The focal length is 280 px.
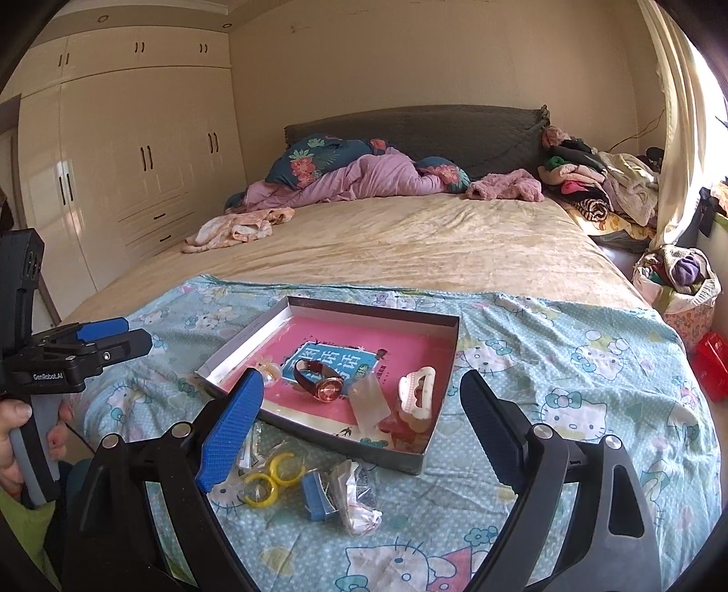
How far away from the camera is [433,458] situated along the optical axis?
23.2cm

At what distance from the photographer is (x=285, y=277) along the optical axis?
655 millimetres

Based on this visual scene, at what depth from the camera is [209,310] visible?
54.2cm

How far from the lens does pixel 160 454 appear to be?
2.27 inches

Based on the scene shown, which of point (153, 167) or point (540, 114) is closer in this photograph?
point (540, 114)

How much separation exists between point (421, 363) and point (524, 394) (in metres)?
0.140

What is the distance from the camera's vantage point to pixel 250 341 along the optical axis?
0.411 meters

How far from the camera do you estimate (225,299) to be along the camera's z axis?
0.581m

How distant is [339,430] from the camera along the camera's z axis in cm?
27.3

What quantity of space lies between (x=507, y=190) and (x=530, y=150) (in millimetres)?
650

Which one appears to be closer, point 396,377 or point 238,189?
point 396,377

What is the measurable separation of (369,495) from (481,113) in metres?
2.167

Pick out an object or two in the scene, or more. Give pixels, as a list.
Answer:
- wardrobe [113,181]

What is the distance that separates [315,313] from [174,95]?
8.881 ft

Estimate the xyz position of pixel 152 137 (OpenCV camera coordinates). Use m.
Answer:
(-1.739, -1.344, 1.529)

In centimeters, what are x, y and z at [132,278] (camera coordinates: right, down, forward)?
(-96.6, -8.5, 88.1)

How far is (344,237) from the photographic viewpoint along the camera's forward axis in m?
0.896
